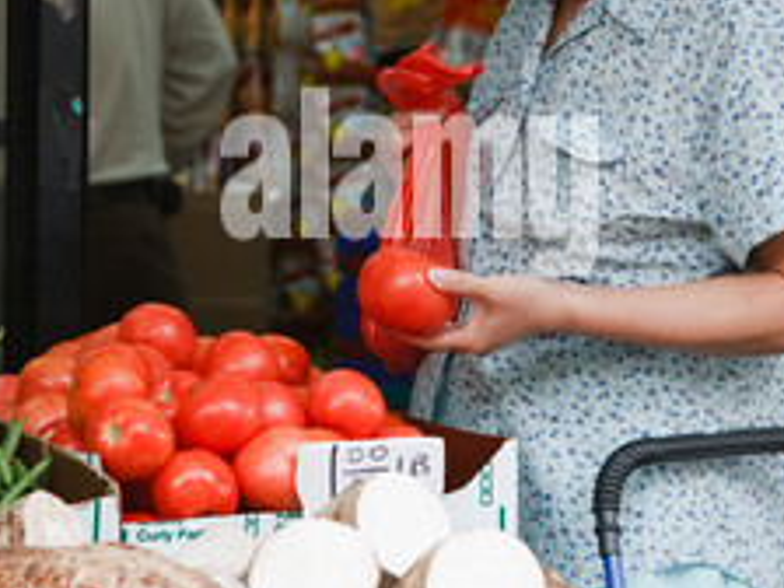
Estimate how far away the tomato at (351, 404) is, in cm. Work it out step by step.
Edges: (305, 407), (386, 407)
Real size ≈ 10.4 cm
Size in the image = 386 − 305 = 81 px
Focal length ≈ 2330 px
Depth = focal length × real size ÷ size in the image = 2330 × 10.4 ÷ 81 = 299.2 cm
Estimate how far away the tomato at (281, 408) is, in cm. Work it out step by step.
Edges: (256, 387), (305, 426)
Real size ≈ 8.2 cm
Size in the image = √((305 − 256)² + (426 − 387)²) = 63 px
Depth = focal length × real size ÷ size in the image = 2330 × 8.2 ÷ 63 = 303.3 cm
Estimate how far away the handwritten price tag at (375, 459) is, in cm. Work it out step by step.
Edges: (295, 481), (445, 466)
Real size ≈ 18.1 cm
Size in the image = √((445 − 295)² + (481 − 466)²) = 151 px
Depth = focal length × real size ÷ size in the image = 2330 × 18.1 ÷ 151 = 279.3 cm
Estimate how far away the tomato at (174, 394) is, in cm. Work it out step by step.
Edges: (195, 374), (164, 413)
Real size ≈ 6.6 cm
Size in the image = √((195 − 164)² + (413 − 374)²) = 50 px
Depth = focal length × real size ÷ size in the image = 2330 × 6.6 ÷ 50 = 307.6 cm
